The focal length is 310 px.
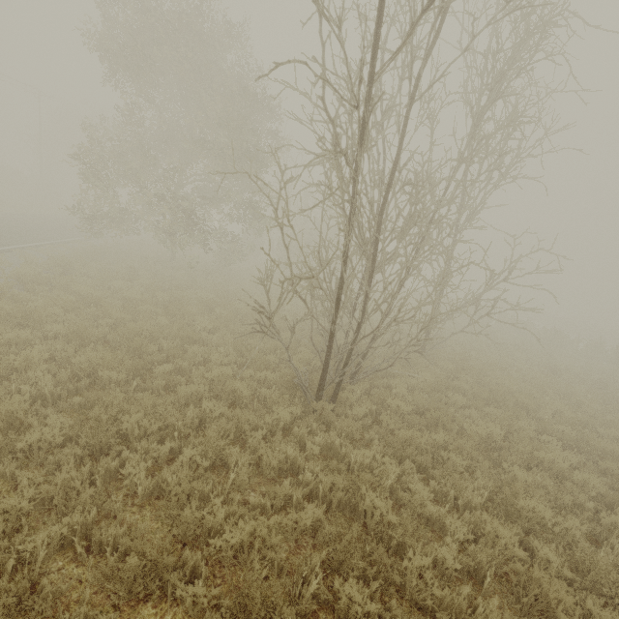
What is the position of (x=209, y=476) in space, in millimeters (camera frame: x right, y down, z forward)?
(-1495, 2491, 4621)

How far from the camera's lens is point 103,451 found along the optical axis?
15.7 ft

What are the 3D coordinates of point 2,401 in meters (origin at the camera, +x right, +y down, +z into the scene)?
(-4.97, 1.50, 5.01)

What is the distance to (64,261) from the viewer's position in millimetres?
12539

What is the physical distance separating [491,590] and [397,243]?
590 cm

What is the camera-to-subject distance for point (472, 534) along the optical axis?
4605 mm

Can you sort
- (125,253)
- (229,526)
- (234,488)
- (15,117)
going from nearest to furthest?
(229,526) → (234,488) → (125,253) → (15,117)

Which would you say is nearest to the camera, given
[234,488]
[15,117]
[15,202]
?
[234,488]

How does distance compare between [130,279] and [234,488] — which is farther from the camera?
[130,279]

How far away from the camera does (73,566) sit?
11.0 ft

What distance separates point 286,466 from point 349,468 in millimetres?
1273

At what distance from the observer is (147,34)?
14203mm

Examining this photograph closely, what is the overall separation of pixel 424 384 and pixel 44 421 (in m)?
9.32

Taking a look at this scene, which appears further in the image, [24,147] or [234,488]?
[24,147]

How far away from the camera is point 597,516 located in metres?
6.11

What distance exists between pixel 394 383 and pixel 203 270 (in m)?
13.5

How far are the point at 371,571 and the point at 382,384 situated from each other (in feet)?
19.6

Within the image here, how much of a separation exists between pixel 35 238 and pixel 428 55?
2069cm

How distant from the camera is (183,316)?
419 inches

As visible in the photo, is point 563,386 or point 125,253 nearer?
point 563,386

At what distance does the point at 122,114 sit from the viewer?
49.2ft

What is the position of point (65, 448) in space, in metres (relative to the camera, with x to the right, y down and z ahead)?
(-3.61, 2.05, 4.57)
